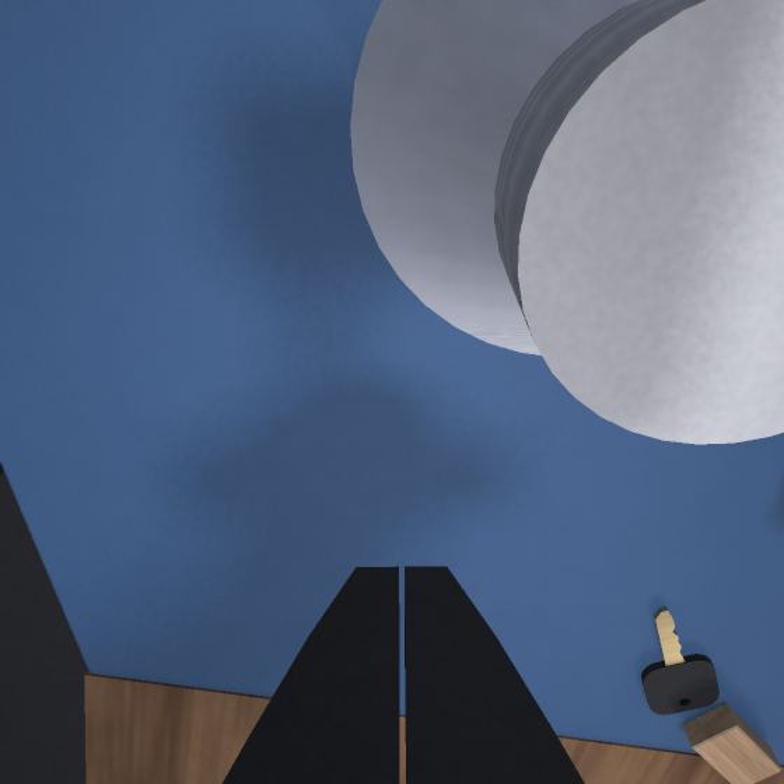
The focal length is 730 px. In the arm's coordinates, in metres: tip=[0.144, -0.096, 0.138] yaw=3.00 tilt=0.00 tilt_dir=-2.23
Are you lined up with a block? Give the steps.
Block: at (731, 746)
Going straight down, the gripper lands at: (399, 288)
Offset right in the picture: about 0.120 m
Offset up in the picture: about -0.174 m
Picture right, in the arm's axes = (cos(yaw), sin(yaw)) = (cos(3.00), sin(3.00)) = (-0.990, 0.141)
Picture up, in the arm's axes = (-sin(yaw), cos(yaw)) = (-0.141, -0.990)
Move = offset right * picture right + offset up * picture up = 0.120 * (-0.990, 0.141) + (-0.174) * (-0.141, -0.990) = (-0.094, 0.189) m
New position = tip + move = (0.144, -0.096) + (-0.094, 0.189) = (0.050, 0.093) m
Distance to move = sqrt((-0.094)^2 + 0.189^2) = 0.211 m
Lined up (within 0.02 m)? 0.211 >= 0.02, so no
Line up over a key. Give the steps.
Key: at (678, 674)
Going straight down, the gripper lands at: (399, 288)
Offset right in the picture: about 0.099 m
Offset up in the picture: about -0.146 m
Picture right, in the arm's axes = (cos(yaw), sin(yaw)) = (cos(3.00), sin(3.00)) = (-0.990, 0.141)
Picture up, in the arm's axes = (-sin(yaw), cos(yaw)) = (-0.141, -0.990)
Move = offset right * picture right + offset up * picture up = 0.099 * (-0.990, 0.141) + (-0.146) * (-0.141, -0.990) = (-0.077, 0.158) m
New position = tip + move = (0.144, -0.096) + (-0.077, 0.158) = (0.067, 0.062) m
Distance to move = sqrt((-0.077)^2 + 0.158^2) = 0.176 m
Lined up to begin with (within 0.02 m)? 0.176 >= 0.02, so no
